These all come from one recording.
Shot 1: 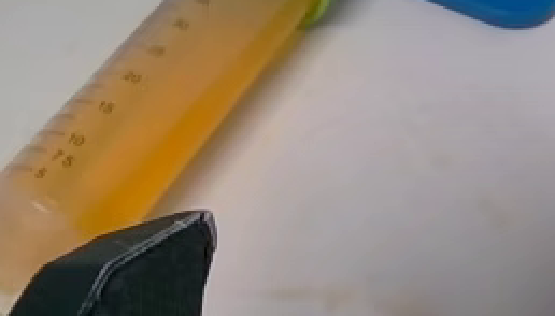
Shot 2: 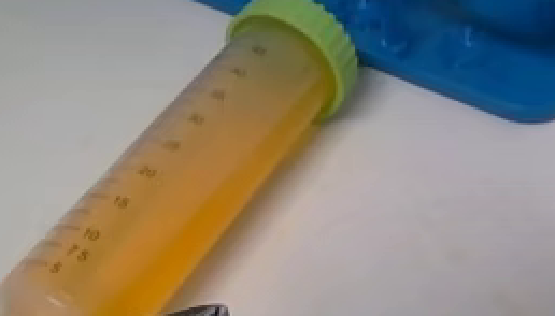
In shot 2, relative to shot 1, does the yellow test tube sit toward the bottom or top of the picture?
bottom
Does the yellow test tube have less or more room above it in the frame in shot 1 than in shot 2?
less
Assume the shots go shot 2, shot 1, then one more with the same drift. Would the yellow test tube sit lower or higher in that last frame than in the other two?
higher
